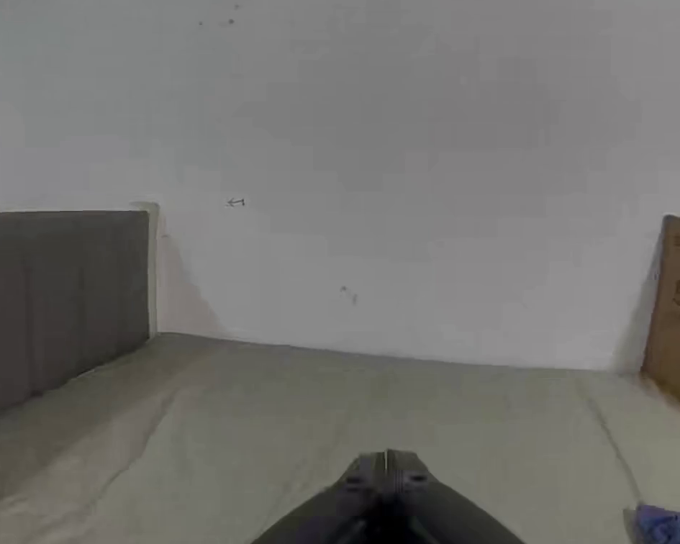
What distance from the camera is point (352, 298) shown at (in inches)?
43.72

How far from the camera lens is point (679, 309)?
0.868 m

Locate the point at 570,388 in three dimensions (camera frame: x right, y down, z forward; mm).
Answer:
(579, 295, 892)

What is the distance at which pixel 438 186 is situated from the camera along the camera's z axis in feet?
3.428

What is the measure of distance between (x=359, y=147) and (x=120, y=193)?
0.749 m

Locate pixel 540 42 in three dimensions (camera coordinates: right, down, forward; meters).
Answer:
(0.550, -0.661, 0.949)

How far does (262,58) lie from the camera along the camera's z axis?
3.476ft

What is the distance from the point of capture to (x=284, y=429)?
2.190ft

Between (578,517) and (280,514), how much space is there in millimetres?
398

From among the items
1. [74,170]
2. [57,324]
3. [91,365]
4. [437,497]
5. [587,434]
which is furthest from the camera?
[74,170]

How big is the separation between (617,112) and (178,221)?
4.341 feet

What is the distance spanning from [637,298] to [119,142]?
1.659 metres

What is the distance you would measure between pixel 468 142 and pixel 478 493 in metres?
0.858

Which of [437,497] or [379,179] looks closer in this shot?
[437,497]

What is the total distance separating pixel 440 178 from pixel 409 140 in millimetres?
128

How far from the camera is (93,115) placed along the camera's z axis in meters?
1.143

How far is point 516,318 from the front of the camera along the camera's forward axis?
1.060 meters

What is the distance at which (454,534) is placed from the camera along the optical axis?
0.068 m

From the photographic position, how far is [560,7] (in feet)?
3.024

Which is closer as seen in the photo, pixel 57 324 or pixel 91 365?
pixel 57 324

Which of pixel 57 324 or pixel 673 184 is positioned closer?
pixel 57 324

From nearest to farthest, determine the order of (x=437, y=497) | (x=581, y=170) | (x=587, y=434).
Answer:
(x=437, y=497) → (x=587, y=434) → (x=581, y=170)

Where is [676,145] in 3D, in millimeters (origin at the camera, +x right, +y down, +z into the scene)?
(1011, -403, 922)
